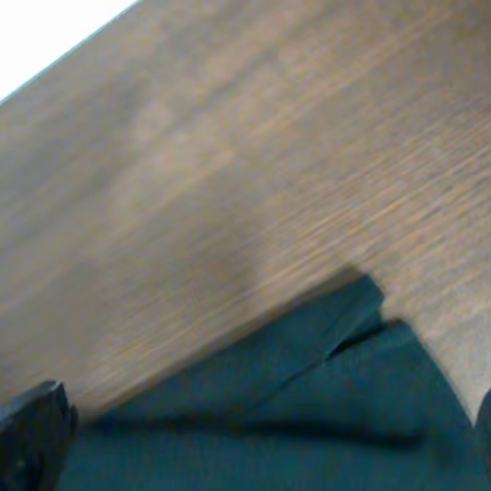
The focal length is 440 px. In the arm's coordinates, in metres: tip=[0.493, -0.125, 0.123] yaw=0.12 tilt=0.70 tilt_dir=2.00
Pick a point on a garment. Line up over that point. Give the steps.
Garment: pixel (319, 408)
Where the gripper would land: (341, 374)
Gap right in the image ≈ -0.011 m
Gap up in the image ≈ -0.017 m
Image right, in the arm's axes = (cos(yaw), sin(yaw)) = (cos(0.12), sin(0.12)) = (0.993, 0.120)
Image up, in the arm's axes = (-sin(yaw), cos(yaw)) = (-0.120, 0.993)
Move = gap right * image right + gap up * image up = -0.011 * (0.993, 0.120) + (-0.017) * (-0.120, 0.993) = (-0.009, -0.018) m
Goal = tip + move = (0.493, -0.125) + (-0.009, -0.018) = (0.484, -0.143) m
Length of the move = sqrt((-0.009)^2 + (-0.018)^2) = 0.02012 m
Lined up already (within 0.02 m)? 0.02012 >= 0.02, so no
